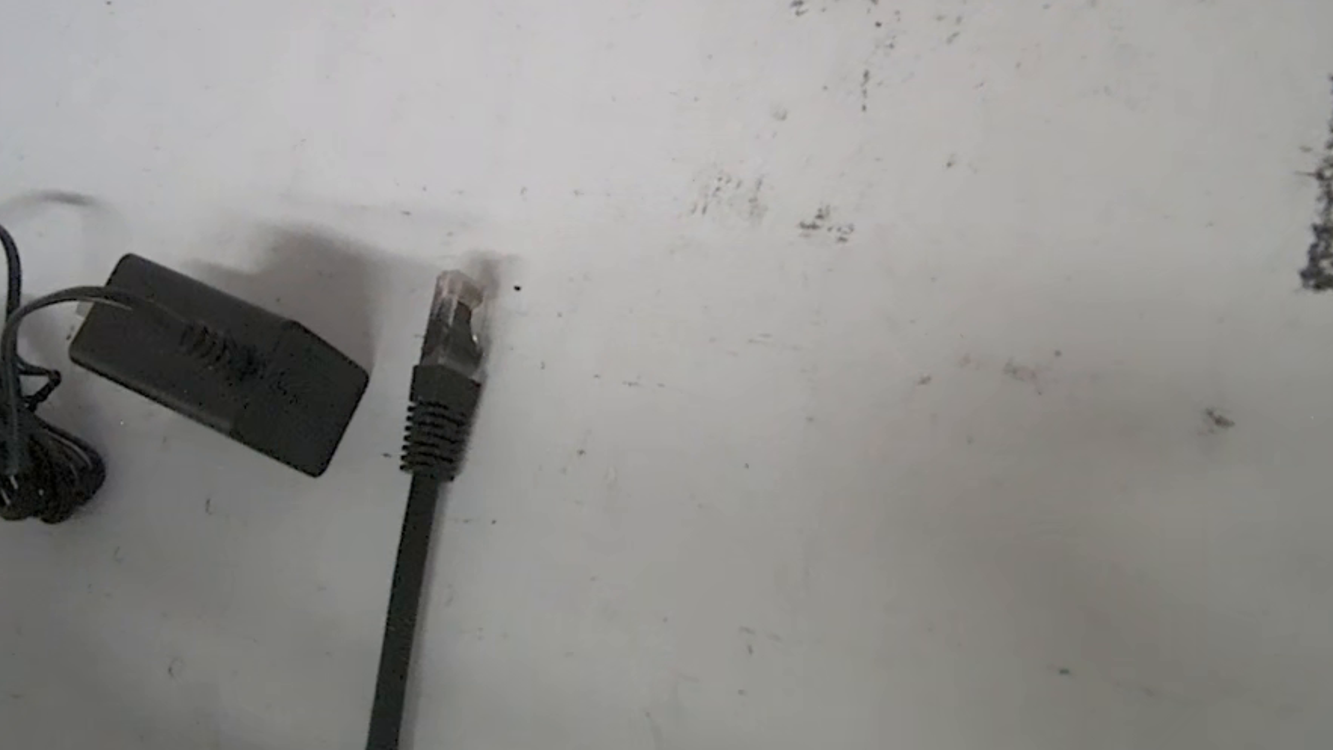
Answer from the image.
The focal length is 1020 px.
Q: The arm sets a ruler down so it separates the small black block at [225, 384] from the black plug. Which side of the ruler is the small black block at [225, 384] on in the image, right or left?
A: Left.
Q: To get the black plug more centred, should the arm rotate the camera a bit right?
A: No.
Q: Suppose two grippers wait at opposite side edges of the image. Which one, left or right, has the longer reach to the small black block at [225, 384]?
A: Right.
